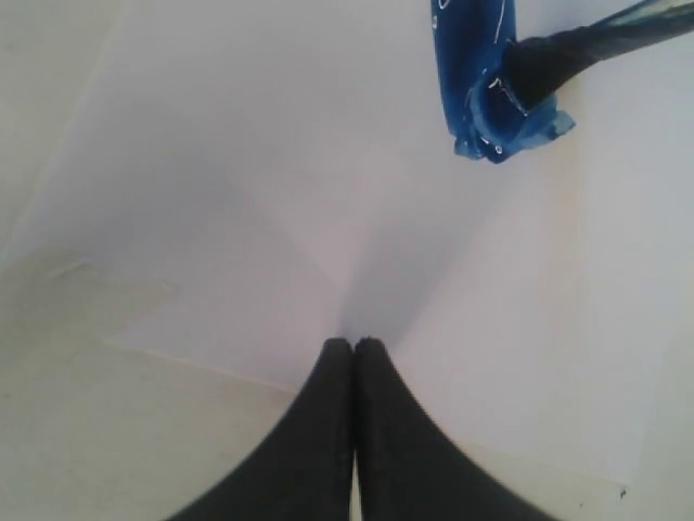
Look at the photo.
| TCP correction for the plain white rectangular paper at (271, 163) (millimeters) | left 18 / up 45 |
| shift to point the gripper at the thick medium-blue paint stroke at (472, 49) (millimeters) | right 33 / up 68 |
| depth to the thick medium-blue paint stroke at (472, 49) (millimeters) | 148 |
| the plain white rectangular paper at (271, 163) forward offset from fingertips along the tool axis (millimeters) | 17 |
